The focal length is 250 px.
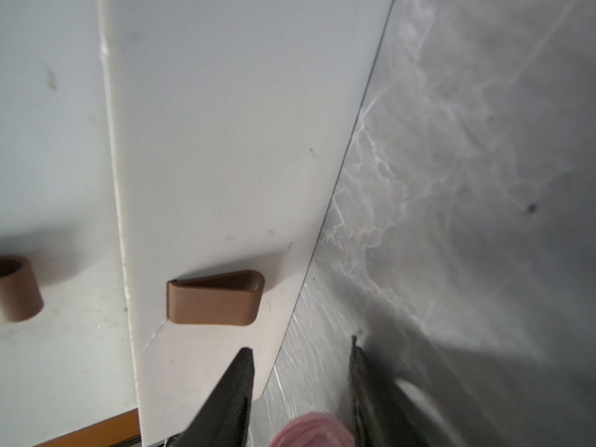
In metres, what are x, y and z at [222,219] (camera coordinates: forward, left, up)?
(0.090, 0.027, 0.001)

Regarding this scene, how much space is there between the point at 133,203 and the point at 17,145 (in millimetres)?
27

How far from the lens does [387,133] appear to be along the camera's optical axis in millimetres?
82

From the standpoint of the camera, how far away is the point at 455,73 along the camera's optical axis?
0.208 ft

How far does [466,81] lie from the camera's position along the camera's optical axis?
6.1 cm

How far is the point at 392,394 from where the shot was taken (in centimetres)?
8.6

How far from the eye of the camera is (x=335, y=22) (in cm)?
7.2

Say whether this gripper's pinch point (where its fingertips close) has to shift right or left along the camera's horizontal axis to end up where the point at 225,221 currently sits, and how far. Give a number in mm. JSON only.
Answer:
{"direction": "left", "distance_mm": 27}

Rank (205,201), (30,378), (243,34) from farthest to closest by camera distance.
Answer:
1. (30,378)
2. (205,201)
3. (243,34)

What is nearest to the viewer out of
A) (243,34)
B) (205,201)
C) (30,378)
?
(243,34)

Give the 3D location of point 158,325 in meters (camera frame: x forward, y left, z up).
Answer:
(0.104, 0.057, -0.039)

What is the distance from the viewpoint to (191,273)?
0.097 metres

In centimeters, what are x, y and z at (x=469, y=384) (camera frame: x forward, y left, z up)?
(6.5, -4.4, -3.8)

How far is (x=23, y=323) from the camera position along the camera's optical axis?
0.089 meters

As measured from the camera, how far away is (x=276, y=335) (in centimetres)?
14.9

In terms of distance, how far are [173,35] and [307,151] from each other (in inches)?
1.96

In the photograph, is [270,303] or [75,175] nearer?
[75,175]

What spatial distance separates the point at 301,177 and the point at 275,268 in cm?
4.3

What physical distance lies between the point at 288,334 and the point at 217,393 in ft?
0.266

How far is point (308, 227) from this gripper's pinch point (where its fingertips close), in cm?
5.0

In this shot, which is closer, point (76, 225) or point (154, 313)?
point (76, 225)

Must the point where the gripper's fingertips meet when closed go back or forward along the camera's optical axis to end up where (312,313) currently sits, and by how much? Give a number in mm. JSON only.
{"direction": "forward", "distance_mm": 30}

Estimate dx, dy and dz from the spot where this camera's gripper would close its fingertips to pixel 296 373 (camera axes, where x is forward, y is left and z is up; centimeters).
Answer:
(4.7, 0.2, -3.0)

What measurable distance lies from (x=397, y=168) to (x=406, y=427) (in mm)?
65

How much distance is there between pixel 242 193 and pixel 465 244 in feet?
0.225

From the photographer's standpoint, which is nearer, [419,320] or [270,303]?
[419,320]

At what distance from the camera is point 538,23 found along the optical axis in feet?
0.163
